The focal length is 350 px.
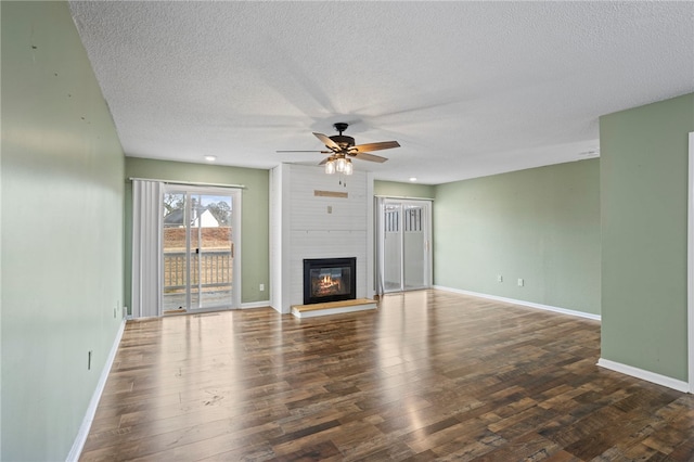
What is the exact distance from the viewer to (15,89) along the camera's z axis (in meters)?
1.21

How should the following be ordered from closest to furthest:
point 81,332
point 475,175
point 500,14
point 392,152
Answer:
point 500,14
point 81,332
point 392,152
point 475,175

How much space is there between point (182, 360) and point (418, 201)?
6.10 meters

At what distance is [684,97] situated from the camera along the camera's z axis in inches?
118

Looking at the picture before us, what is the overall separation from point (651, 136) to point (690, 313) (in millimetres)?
1575

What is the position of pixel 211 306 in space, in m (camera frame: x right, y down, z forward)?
(-2.31, 1.29, 6.05)

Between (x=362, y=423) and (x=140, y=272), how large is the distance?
445 cm

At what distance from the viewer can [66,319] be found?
1891mm

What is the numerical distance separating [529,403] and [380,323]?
2642mm

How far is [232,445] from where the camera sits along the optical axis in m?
2.20

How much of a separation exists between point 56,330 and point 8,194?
34.6 inches

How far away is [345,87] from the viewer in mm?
2830

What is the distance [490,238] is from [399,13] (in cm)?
603

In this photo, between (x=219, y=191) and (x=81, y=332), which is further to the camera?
(x=219, y=191)

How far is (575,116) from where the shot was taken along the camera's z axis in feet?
11.7

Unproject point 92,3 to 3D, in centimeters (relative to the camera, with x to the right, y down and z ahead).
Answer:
(-132, -118, 183)

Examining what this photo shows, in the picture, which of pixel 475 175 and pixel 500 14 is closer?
pixel 500 14

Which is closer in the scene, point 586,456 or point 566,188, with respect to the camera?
point 586,456

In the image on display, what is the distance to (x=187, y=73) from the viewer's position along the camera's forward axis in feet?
8.54

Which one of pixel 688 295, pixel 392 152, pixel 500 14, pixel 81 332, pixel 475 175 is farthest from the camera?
pixel 475 175

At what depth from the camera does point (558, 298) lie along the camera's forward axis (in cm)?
592

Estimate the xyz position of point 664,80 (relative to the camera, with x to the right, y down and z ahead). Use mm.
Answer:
(2462, -1166, 2738)

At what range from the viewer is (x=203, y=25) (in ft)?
6.60
